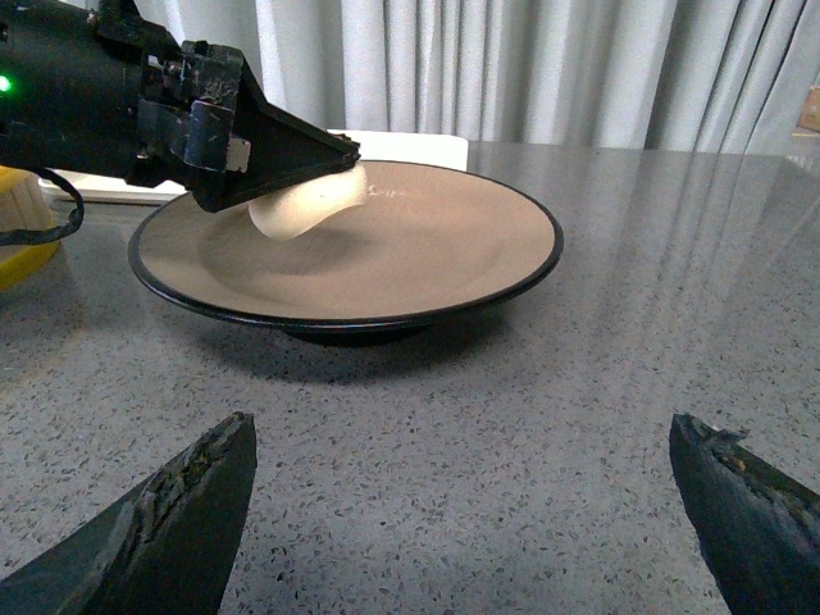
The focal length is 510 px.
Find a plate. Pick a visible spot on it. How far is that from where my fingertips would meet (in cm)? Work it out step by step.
Where the fingertips would meet: pixel (450, 428), depth ≈ 10.0 cm
Plate: pixel (442, 244), depth ≈ 30.9 cm
Forward = object depth − fingertip depth = 30.9 − 10.0 = 20.9 cm
Right of the fingertips ≈ 1.2 cm
Down from the fingertips ≈ -6.5 cm
Total distance = √(forward² + right² + down²) = √(20.9² + 1.2² + (-6.5)²) = 21.9 cm
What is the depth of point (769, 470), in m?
0.081
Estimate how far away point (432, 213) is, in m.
0.331
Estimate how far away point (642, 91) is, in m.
0.622
